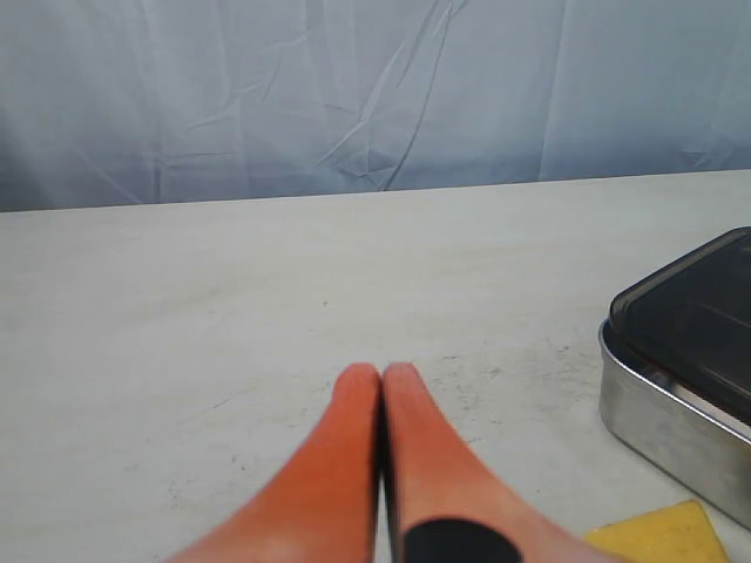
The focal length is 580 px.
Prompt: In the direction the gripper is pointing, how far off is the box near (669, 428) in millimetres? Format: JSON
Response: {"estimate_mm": 159}

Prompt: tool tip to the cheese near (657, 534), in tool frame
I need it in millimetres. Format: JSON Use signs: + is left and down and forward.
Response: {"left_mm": -131, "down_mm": 147, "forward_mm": 110}

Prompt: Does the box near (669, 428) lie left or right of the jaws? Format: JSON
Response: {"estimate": "right"}

